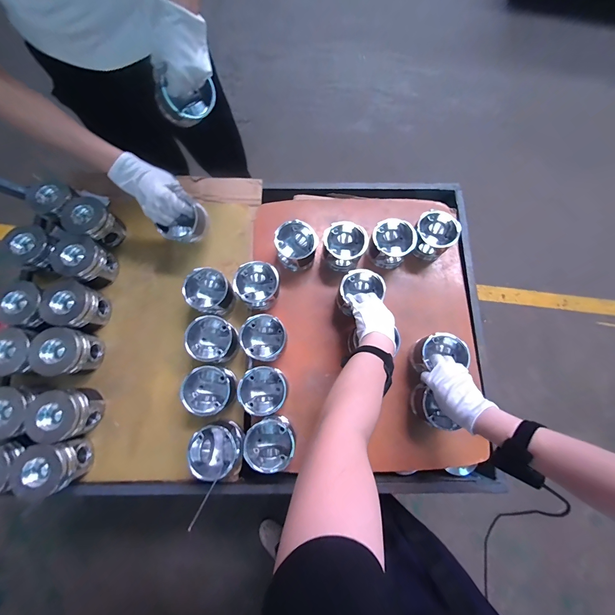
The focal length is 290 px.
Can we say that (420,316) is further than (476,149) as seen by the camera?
No

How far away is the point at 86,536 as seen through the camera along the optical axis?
125.7cm

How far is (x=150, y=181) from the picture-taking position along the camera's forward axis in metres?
0.562

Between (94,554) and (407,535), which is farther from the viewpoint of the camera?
(94,554)

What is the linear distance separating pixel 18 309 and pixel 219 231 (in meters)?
0.440

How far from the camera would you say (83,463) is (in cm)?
59.9

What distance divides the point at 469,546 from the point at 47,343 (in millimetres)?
1485

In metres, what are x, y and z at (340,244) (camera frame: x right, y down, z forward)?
(0.077, -0.148, 0.692)

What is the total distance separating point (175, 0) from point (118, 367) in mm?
674

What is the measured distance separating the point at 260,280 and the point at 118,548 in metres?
1.428

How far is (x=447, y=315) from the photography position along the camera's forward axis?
0.688 meters

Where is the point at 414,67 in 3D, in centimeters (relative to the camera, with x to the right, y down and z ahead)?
(62.3, -140.0, 171.7)

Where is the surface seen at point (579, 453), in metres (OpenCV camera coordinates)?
(0.343, 0.184, 0.371)

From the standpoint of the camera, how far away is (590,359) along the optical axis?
1368 mm

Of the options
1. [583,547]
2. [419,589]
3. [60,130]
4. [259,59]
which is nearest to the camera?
[419,589]

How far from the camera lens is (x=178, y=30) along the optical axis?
46.6cm

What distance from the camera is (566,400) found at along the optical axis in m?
1.388

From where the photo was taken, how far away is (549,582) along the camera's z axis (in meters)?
1.083

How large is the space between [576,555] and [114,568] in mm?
1790

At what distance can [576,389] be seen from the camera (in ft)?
4.547

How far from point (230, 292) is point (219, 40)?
1771mm

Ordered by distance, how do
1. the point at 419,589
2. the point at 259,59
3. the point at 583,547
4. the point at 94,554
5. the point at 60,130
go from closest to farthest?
the point at 419,589
the point at 60,130
the point at 583,547
the point at 94,554
the point at 259,59

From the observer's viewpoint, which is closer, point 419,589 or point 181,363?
point 419,589
